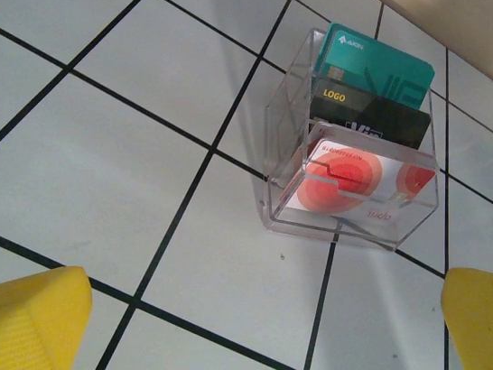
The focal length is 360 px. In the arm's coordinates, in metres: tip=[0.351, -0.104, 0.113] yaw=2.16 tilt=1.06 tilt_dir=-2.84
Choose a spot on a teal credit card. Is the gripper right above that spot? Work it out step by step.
Teal credit card: at (353, 58)
Where the gripper would land: (168, 322)
Gap right in the picture ≈ 0.085 m
Gap up in the picture ≈ 0.155 m
Picture right, in the arm's axes = (cos(yaw), sin(yaw)) = (cos(2.16), sin(2.16)) = (-0.556, 0.831)
Picture up, in the arm's axes = (-sin(yaw), cos(yaw)) = (-0.831, -0.556)
Move = gap right × picture right + gap up × picture up = 0.085 × (-0.556, 0.831) + 0.155 × (-0.831, -0.556) = (-0.176, -0.016) m
New position = tip + move = (0.351, -0.104) + (-0.176, -0.016) = (0.175, -0.120) m
Length of the move = √((-0.176)² + (-0.016)²) = 0.177 m
Lined up (within 0.02 m)? 0.177 ≥ 0.02, so no
